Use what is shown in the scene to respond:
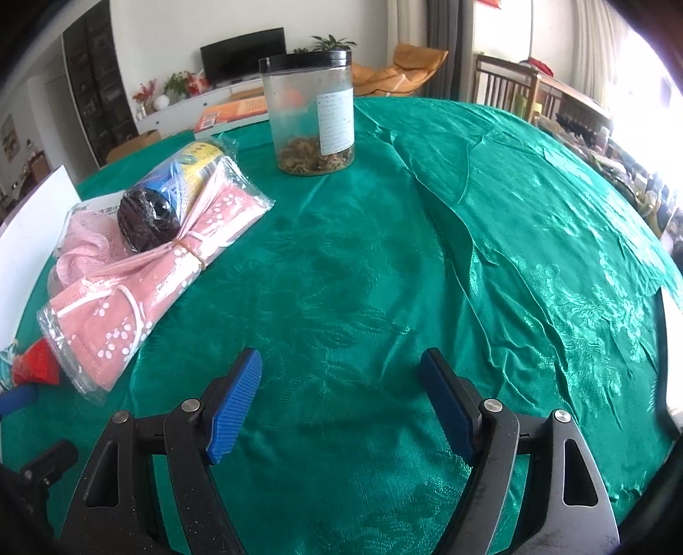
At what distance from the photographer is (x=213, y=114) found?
15.68 inches

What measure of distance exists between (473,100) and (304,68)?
243.9 centimetres

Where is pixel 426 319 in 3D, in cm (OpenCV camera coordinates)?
(4.7, 2.0, 13.4)

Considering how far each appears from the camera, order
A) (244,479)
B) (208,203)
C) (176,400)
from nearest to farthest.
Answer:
(244,479) < (176,400) < (208,203)

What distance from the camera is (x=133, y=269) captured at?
13.1 cm

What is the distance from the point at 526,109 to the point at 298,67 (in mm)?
2036

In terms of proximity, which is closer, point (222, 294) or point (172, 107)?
point (222, 294)

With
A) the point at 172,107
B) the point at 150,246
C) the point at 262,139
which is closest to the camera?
the point at 150,246

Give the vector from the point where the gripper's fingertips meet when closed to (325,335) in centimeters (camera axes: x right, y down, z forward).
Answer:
(-0.8, -0.9, 0.3)

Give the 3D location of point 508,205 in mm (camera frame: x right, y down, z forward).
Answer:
(158, -71, 201)

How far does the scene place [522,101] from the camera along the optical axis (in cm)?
123.5

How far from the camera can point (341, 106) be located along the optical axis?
7.68 inches

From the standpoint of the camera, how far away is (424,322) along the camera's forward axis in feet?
0.436

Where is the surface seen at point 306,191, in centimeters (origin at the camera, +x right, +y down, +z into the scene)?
(-2.7, -7.9, 22.0)

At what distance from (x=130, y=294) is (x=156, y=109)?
10.435 ft

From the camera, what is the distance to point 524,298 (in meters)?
0.135

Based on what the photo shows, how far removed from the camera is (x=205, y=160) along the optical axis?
180 millimetres

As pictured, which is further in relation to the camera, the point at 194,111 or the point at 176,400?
the point at 194,111

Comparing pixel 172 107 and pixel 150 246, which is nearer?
pixel 150 246

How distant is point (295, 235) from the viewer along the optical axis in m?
0.183

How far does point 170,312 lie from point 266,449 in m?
0.107

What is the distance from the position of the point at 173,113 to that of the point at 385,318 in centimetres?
310.2

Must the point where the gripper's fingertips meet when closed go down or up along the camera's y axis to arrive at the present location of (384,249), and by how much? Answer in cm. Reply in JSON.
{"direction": "up", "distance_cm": 5.7}

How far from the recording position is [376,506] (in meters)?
0.078

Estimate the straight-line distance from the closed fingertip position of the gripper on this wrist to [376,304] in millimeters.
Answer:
34

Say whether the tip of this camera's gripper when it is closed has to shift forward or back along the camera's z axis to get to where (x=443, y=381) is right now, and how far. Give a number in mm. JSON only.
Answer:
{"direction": "back", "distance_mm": 43}

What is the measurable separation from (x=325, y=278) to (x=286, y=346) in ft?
0.157
